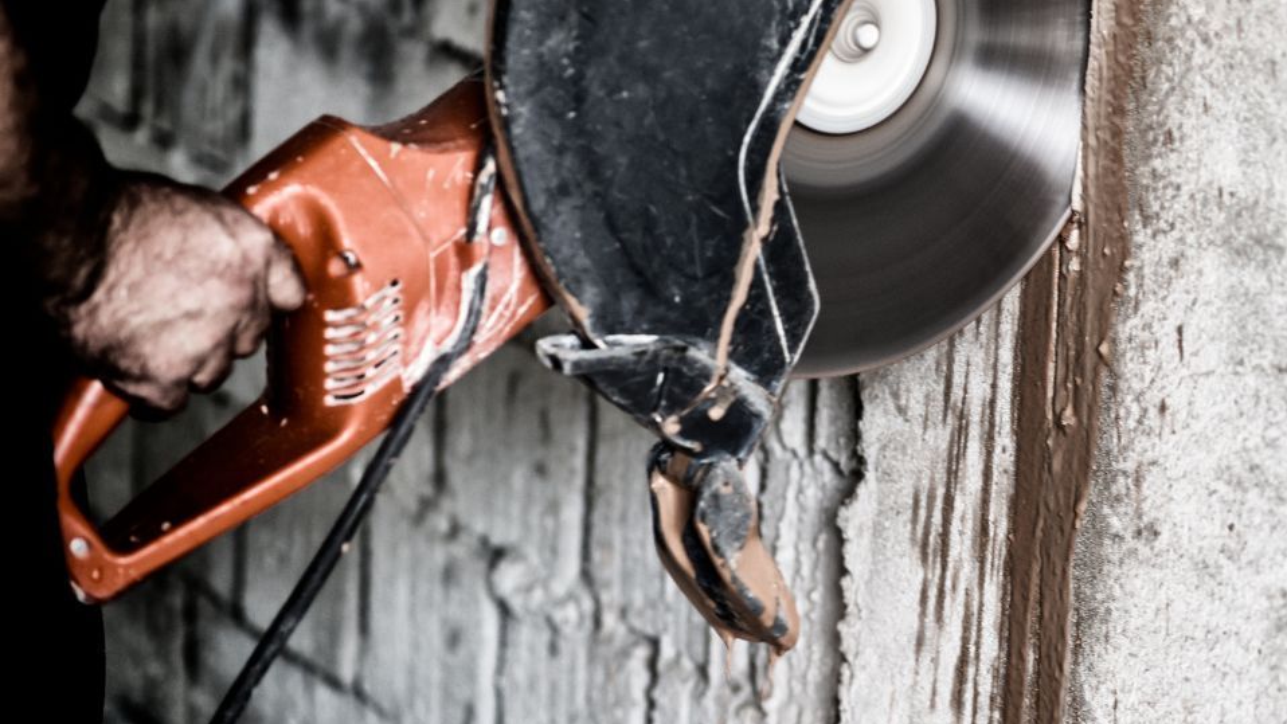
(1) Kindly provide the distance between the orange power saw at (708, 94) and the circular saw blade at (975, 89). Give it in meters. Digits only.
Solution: 0.21
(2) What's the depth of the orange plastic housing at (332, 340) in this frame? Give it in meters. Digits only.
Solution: 1.26
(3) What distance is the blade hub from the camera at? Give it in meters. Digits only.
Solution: 1.43
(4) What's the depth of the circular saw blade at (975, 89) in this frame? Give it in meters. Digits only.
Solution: 1.42
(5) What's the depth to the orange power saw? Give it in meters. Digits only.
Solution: 1.27
